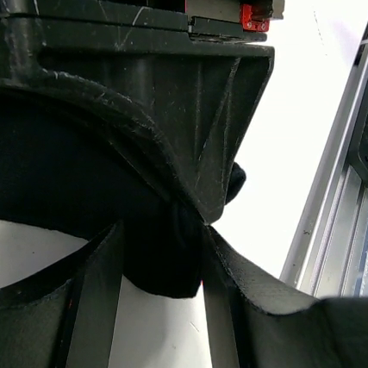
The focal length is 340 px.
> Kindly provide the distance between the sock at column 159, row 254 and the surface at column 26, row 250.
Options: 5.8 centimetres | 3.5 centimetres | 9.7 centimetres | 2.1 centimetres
5.8 centimetres
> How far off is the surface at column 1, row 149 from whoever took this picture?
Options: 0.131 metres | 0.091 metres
0.131 metres
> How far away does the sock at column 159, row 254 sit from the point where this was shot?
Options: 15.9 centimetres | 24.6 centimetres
15.9 centimetres
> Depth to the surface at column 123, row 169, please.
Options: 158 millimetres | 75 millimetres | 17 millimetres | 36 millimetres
158 millimetres
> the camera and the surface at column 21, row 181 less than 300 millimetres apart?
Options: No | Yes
Yes
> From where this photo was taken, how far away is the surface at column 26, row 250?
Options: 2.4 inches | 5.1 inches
5.1 inches
